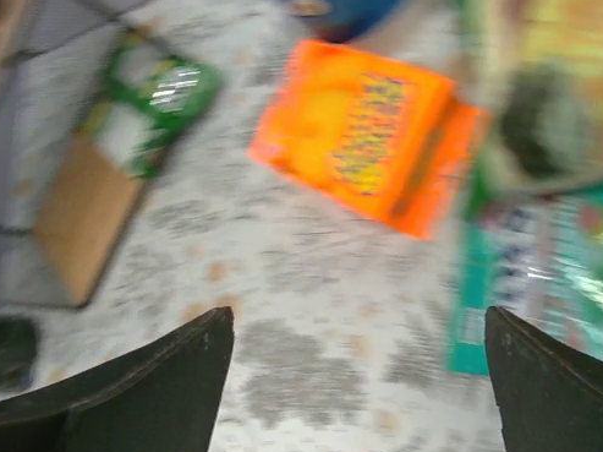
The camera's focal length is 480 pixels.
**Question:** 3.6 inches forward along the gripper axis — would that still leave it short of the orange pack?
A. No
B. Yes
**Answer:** B

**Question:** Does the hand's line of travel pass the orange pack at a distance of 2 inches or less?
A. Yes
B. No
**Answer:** B

